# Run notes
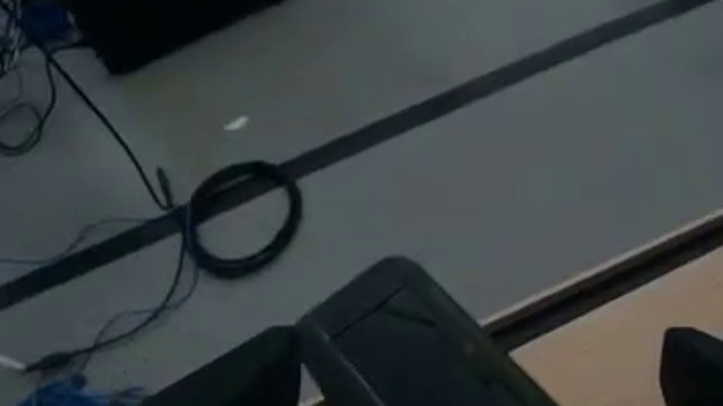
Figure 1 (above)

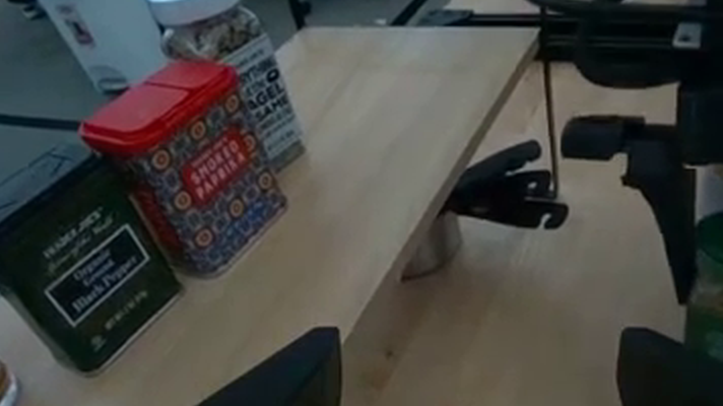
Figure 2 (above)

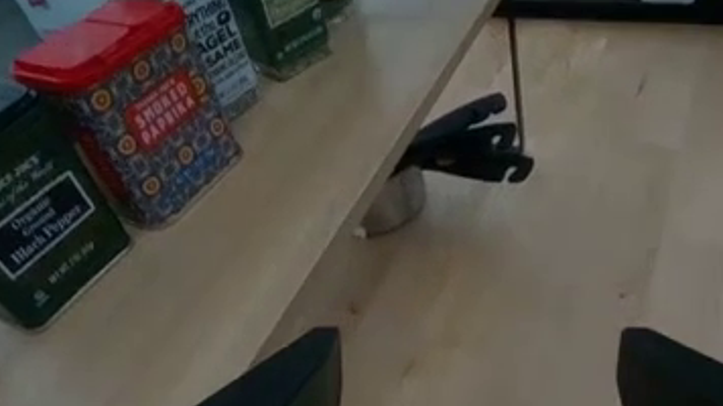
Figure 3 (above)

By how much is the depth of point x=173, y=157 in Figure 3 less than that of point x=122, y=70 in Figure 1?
1.61 m
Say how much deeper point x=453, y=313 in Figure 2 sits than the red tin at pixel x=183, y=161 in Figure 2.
around 0.16 m
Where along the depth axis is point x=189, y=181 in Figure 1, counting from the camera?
around 1.62 m
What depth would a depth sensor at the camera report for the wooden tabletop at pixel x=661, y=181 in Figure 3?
around 0.47 m
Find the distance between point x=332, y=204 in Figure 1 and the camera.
around 1.49 m
